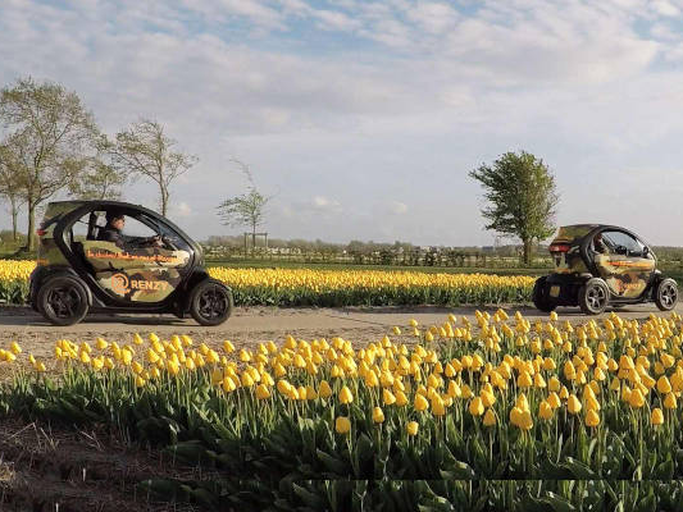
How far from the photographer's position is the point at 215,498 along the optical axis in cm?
351

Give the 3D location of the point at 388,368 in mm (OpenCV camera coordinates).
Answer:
(273, 644, 4315)

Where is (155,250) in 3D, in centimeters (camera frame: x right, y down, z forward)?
(-244, -8, 994)

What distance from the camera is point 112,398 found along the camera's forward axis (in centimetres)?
449

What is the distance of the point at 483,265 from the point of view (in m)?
44.2

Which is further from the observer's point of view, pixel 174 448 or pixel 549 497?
pixel 174 448

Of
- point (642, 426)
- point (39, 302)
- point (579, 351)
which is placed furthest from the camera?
point (39, 302)

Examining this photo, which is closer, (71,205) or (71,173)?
(71,205)

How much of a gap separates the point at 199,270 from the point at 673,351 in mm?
6550

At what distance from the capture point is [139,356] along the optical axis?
277 inches

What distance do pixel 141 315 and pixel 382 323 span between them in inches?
145

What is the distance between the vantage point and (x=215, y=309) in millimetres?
10281

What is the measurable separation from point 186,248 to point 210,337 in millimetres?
1899

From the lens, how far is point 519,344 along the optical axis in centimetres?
604

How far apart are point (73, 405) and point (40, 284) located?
556 cm

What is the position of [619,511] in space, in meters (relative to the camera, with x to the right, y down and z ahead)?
(1.02, 0.94, 2.75)

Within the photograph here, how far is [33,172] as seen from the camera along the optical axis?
4067 cm

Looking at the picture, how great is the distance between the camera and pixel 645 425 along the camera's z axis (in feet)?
12.1

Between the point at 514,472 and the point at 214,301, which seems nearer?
the point at 514,472

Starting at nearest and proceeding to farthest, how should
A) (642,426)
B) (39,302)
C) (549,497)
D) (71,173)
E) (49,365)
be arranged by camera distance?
(549,497) → (642,426) → (49,365) → (39,302) → (71,173)

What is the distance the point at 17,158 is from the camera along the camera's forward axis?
134 feet

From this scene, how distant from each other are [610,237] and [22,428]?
442 inches

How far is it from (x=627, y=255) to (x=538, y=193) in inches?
1465
